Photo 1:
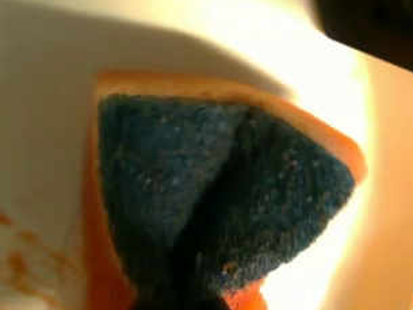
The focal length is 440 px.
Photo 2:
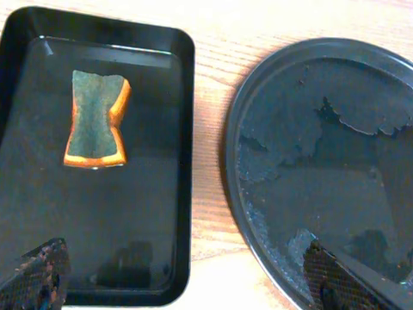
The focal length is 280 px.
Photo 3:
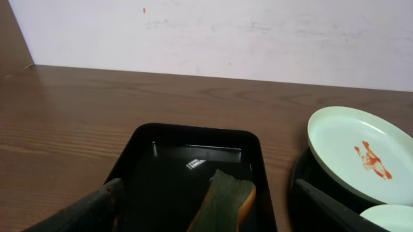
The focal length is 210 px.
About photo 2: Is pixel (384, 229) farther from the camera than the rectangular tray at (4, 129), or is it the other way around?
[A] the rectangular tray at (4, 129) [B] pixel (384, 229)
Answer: [B] pixel (384, 229)
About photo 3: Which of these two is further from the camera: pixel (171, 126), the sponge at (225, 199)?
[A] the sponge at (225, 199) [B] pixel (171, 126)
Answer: [B] pixel (171, 126)
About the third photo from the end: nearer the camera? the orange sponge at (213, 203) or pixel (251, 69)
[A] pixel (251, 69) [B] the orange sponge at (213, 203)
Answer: [B] the orange sponge at (213, 203)
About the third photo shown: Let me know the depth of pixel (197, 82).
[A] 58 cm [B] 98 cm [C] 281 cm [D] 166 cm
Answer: [A] 58 cm
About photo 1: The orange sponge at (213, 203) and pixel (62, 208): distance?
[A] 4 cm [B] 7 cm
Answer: [A] 4 cm
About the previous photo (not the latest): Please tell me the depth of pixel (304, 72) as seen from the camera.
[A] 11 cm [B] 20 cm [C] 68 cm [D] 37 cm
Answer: [D] 37 cm
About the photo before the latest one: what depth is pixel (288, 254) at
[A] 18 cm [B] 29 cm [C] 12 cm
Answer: [B] 29 cm
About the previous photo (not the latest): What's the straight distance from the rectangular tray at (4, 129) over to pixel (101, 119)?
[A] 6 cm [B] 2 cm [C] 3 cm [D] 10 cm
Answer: [D] 10 cm
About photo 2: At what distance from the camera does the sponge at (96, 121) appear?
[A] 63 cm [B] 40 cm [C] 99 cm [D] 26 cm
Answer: [D] 26 cm
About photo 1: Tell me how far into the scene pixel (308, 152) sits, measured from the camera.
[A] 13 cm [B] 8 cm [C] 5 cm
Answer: [B] 8 cm
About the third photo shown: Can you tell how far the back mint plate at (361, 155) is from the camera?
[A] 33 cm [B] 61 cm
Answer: [A] 33 cm
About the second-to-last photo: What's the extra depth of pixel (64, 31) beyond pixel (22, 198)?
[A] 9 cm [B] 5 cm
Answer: [B] 5 cm
